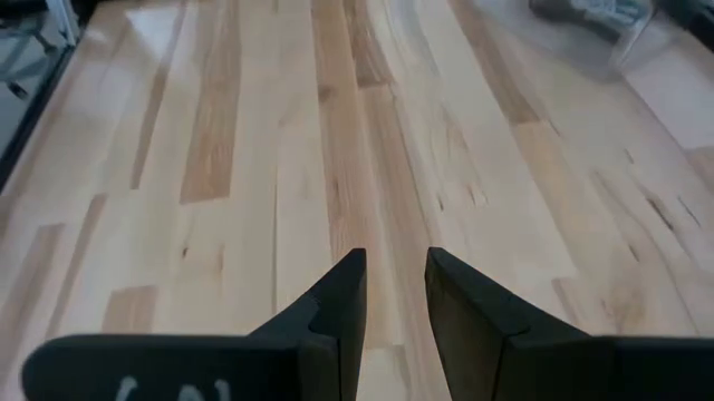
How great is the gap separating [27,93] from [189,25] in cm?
20.7

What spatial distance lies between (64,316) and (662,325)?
0.427 meters

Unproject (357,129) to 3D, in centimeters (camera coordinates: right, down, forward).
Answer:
(-0.5, -7.0, 34.8)

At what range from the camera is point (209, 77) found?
41.2cm

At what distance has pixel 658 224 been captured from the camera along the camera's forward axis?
0.269 m

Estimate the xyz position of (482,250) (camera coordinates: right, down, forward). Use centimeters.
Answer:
(9.1, 3.7, 27.1)

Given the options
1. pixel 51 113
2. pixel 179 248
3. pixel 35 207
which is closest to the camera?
pixel 179 248

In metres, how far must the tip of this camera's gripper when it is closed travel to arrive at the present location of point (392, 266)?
0.164

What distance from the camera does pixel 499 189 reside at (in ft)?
0.976

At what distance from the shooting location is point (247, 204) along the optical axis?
312 mm

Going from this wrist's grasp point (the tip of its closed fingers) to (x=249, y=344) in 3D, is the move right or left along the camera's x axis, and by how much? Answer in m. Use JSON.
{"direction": "left", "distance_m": 0.021}

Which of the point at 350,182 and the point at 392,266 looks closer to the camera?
the point at 392,266

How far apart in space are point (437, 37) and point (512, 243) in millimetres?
266

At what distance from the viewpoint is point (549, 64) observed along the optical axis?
0.373m

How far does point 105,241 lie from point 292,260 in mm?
169

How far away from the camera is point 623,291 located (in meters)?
0.246

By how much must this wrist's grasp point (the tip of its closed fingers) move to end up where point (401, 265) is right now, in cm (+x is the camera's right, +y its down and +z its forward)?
(1.9, 3.0, 16.1)

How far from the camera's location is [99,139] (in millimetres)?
371

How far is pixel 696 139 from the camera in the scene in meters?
0.306

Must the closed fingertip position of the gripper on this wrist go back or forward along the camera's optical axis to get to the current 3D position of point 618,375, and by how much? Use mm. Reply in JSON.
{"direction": "back", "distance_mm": 74}

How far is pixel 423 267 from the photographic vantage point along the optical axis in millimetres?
268

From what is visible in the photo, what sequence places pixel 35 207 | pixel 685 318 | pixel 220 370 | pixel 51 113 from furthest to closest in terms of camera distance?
1. pixel 51 113
2. pixel 35 207
3. pixel 685 318
4. pixel 220 370

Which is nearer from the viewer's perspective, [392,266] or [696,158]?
[392,266]

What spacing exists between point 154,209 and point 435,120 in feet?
0.893

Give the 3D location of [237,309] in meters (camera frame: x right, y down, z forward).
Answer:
(-0.092, 0.080, 0.263)

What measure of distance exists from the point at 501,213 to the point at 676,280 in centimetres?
12.3

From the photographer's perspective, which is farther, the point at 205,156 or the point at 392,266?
the point at 205,156
